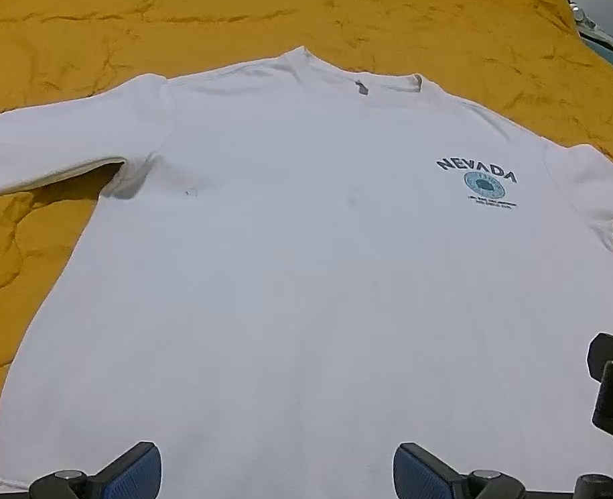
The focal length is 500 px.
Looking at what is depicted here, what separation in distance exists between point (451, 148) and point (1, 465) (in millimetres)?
498

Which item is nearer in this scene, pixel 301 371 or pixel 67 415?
pixel 67 415

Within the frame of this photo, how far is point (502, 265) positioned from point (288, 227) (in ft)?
0.597

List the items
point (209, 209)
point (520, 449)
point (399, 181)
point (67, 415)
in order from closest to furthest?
point (67, 415), point (520, 449), point (209, 209), point (399, 181)

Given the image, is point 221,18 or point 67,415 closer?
point 67,415

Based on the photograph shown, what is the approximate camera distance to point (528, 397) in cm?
30.8

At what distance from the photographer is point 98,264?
12.51 inches

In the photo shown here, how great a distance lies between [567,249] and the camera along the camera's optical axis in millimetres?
444

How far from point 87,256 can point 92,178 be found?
0.114 meters

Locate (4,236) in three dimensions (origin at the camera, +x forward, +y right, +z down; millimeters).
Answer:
(327, -223, -18)

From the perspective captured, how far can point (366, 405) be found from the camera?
27.5 centimetres

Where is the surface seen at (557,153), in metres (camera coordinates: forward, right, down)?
(0.594, 0.326, -0.136)

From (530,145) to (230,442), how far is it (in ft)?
1.730

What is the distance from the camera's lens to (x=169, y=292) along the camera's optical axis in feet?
1.027

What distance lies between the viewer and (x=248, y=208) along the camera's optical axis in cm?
38.8

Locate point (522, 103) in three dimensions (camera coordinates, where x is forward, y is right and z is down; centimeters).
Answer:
(71.2, 33.2, -23.7)

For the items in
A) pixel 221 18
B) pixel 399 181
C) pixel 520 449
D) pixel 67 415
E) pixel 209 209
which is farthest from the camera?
pixel 221 18

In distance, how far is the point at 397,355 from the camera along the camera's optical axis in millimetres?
311

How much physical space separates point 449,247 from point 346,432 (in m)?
0.202

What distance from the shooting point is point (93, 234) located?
1.116 feet

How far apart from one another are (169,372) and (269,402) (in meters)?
0.058

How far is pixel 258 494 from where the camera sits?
21.7 cm

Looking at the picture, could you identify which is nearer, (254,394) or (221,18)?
(254,394)
